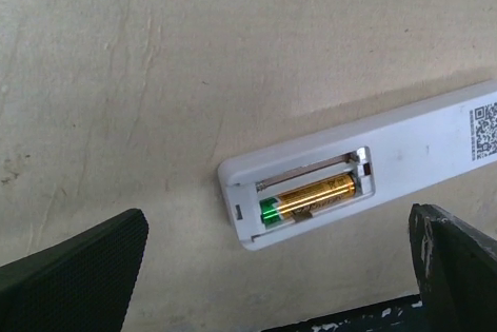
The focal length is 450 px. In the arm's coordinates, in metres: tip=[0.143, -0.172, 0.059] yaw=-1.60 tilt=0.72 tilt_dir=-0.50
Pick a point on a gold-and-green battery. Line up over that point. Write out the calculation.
Gold-and-green battery: at (309, 195)
Where the gripper would land: (252, 180)
Offset right in the picture ≈ 0.023 m
Offset up in the picture ≈ -0.009 m
Picture right, in the arm's axes = (cos(yaw), sin(yaw)) = (cos(-1.60), sin(-1.60)) = (-0.029, -1.000)
Picture up, in the arm's axes = (-sin(yaw), cos(yaw)) = (1.000, -0.029)
Move = offset right × picture right + offset up × picture up = 0.023 × (-0.029, -1.000) + (-0.009) × (1.000, -0.029) = (-0.010, -0.023) m
New position = tip + move = (0.143, -0.172) + (-0.010, -0.023) = (0.133, -0.195) m
Distance to move = √((-0.010)² + (-0.023)²) = 0.025 m
Lined up before moving (within 0.02 m)? 0.025 ≥ 0.02, so no
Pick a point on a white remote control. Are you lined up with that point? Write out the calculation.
White remote control: at (381, 159)
Where the gripper would land: (252, 180)
Offset right in the picture ≈ 0.055 m
Offset up in the picture ≈ 0.005 m
Picture right, in the arm's axes = (cos(yaw), sin(yaw)) = (cos(-1.60), sin(-1.60)) = (-0.029, -1.000)
Picture up, in the arm's axes = (-sin(yaw), cos(yaw)) = (1.000, -0.029)
Move = offset right × picture right + offset up × picture up = 0.055 × (-0.029, -1.000) + 0.005 × (1.000, -0.029) = (0.003, -0.055) m
New position = tip + move = (0.143, -0.172) + (0.003, -0.055) = (0.146, -0.227) m
Distance to move = √(0.003² + (-0.055)²) = 0.055 m
Lined up (within 0.02 m)? 0.055 ≥ 0.02, so no
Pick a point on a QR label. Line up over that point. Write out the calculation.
QR label: at (495, 129)
Where the gripper would land: (252, 180)
Offset right in the picture ≈ 0.116 m
Offset up in the picture ≈ 0.014 m
Picture right, in the arm's axes = (cos(yaw), sin(yaw)) = (cos(-1.60), sin(-1.60)) = (-0.029, -1.000)
Picture up, in the arm's axes = (-sin(yaw), cos(yaw)) = (1.000, -0.029)
Move = offset right × picture right + offset up × picture up = 0.116 × (-0.029, -1.000) + 0.014 × (1.000, -0.029) = (0.011, -0.116) m
New position = tip + move = (0.143, -0.172) + (0.011, -0.116) = (0.154, -0.288) m
Distance to move = √(0.011² + (-0.116)²) = 0.117 m
Lined up before moving (within 0.02 m)? 0.117 ≥ 0.02, so no
